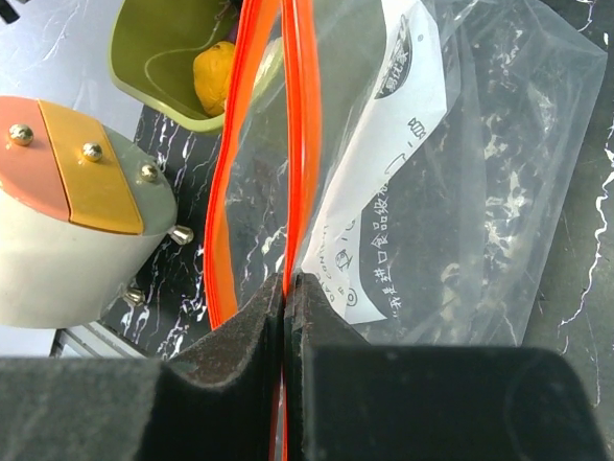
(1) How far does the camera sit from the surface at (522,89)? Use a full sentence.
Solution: Along the camera's viewing axis, the surface at (522,89) is 14.6 in out.
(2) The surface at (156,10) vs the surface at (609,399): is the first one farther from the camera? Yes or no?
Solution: Yes.
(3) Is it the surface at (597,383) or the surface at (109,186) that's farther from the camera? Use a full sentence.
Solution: Of the surface at (597,383) and the surface at (109,186), the one with the larger depth is the surface at (109,186).
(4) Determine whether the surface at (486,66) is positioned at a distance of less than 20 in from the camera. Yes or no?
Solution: Yes.
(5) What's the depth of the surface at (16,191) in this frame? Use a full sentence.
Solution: The z-distance from the camera to the surface at (16,191) is 16.7 in.
